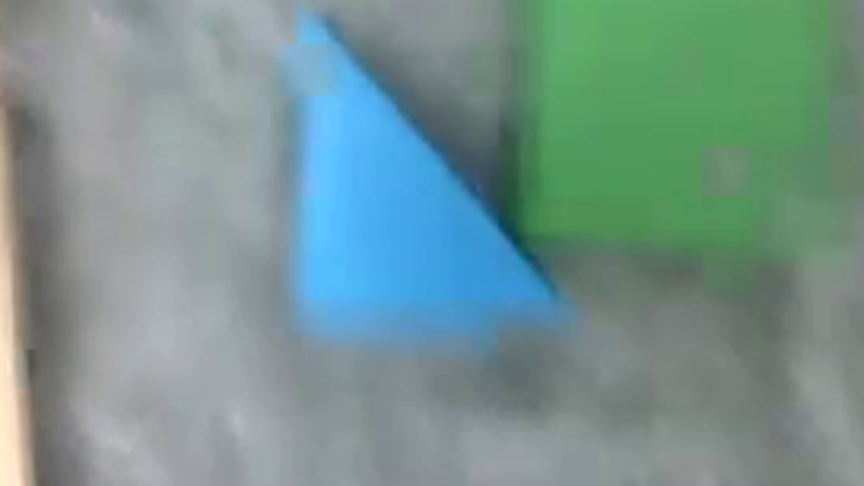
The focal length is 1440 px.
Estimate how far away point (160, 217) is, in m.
0.181
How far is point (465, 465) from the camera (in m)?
0.188
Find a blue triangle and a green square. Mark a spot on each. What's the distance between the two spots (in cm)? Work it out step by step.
Blue triangle: pixel (405, 255), depth ≈ 17.6 cm
Green square: pixel (681, 61), depth ≈ 17.1 cm
Gap in the image plane ≈ 3.9 cm
Depth gap = 17.6 − 17.1 = 0.5 cm
Distance = √(gap in the image plane² + depth gap²) = √(3.9² + 0.5²) = 3.9 cm
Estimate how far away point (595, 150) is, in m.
0.172
